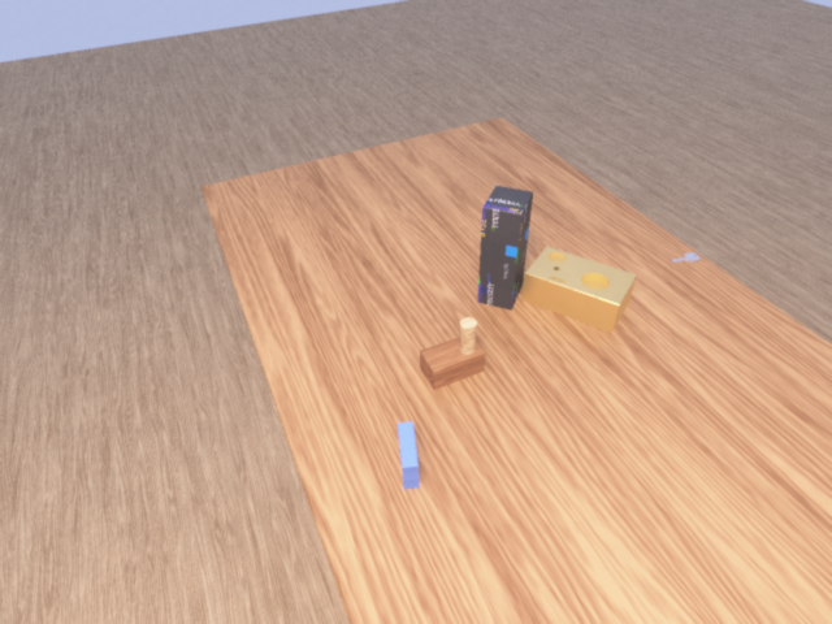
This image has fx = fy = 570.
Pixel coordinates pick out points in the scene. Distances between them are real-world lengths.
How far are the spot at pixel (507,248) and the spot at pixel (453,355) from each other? 5.9 inches
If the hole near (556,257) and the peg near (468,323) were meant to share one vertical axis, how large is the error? 7.9 inches
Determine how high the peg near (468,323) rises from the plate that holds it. 1.6 inches
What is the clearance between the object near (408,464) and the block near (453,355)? 3.1 inches
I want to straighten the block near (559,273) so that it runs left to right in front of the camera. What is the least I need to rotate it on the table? 33 deg
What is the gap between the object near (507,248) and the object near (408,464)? 9.5 inches
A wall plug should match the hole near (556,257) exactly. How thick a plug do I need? 0.9 inches
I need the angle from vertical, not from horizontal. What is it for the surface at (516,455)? 90 deg
